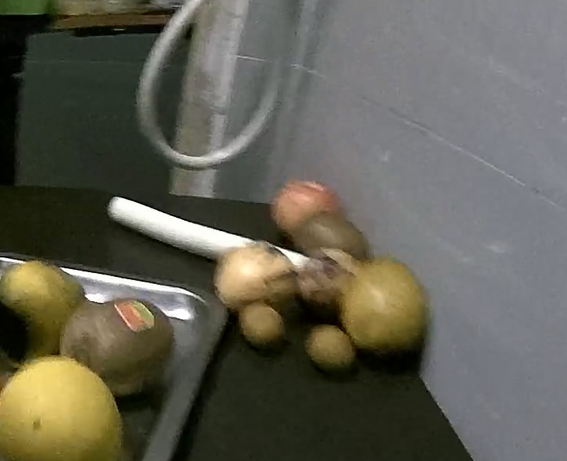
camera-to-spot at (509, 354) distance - 10.8 inches
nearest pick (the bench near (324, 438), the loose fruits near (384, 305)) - The bench
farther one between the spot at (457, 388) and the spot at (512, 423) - The spot at (457, 388)
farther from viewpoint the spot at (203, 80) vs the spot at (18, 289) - The spot at (203, 80)
